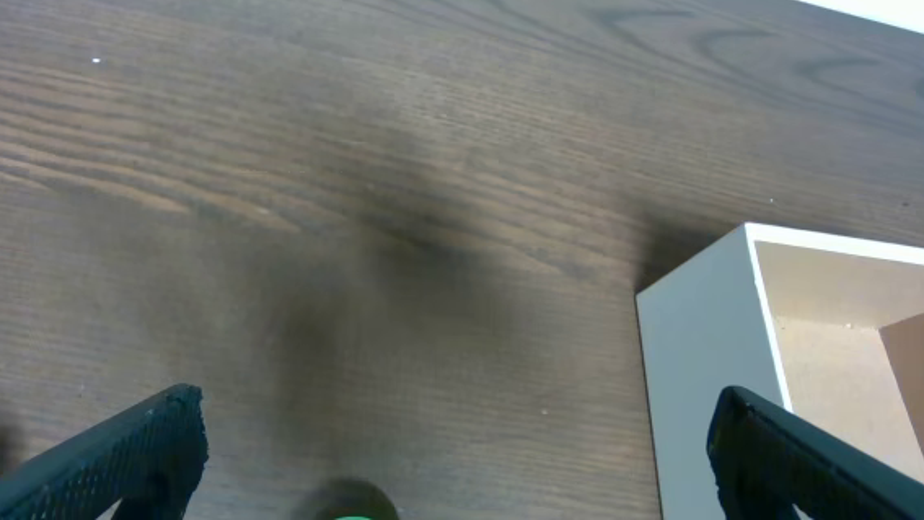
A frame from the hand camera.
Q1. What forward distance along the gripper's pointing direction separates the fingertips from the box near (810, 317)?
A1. 21.4 cm

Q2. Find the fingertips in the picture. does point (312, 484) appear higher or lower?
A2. Lower

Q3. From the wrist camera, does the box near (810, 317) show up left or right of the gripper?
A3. Right

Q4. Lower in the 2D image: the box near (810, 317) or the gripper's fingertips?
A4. The gripper's fingertips

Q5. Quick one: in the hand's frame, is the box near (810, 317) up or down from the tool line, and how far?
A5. 13.2 cm down

